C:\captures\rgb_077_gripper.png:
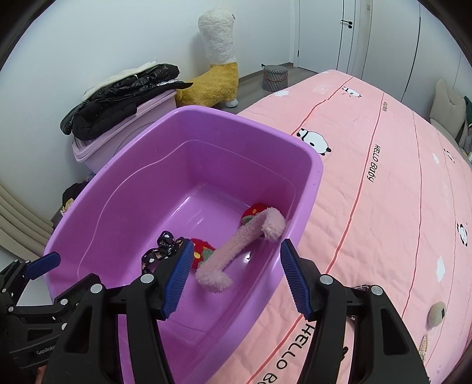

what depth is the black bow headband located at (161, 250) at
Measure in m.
0.310m
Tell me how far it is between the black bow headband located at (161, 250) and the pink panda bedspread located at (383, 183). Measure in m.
0.586m
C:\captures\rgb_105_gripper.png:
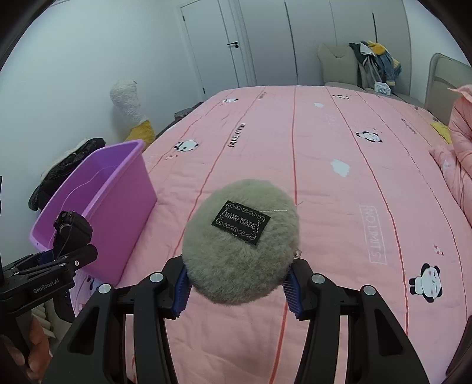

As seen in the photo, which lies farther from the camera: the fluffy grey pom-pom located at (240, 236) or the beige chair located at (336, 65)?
The beige chair
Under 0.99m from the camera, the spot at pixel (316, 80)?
No
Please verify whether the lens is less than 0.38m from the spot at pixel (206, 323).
Yes
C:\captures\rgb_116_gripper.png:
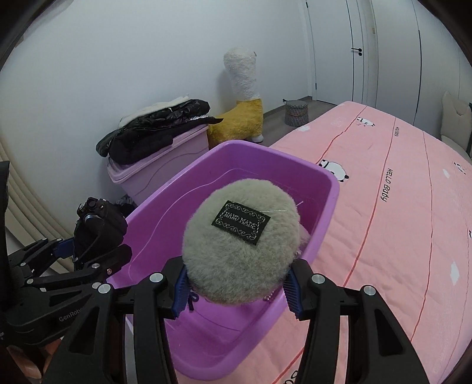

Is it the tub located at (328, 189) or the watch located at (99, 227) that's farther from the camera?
The tub
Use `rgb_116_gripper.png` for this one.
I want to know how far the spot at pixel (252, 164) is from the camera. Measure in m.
0.377m
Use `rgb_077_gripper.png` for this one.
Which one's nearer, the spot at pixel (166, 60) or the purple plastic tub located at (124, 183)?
The purple plastic tub located at (124, 183)
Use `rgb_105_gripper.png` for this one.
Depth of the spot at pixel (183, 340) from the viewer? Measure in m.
0.235m
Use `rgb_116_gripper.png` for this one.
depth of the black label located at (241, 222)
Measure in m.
0.094m
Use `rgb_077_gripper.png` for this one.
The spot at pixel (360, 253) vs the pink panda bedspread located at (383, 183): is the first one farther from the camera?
No
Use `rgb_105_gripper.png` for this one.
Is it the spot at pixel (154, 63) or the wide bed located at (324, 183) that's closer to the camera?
The wide bed located at (324, 183)
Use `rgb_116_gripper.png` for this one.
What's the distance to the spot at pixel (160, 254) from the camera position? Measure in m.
0.325m
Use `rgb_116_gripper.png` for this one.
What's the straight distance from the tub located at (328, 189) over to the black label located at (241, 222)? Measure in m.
0.234m
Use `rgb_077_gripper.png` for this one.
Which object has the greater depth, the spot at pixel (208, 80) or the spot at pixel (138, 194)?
The spot at pixel (208, 80)
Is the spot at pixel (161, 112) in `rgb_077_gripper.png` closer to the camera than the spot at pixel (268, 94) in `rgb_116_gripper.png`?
Yes
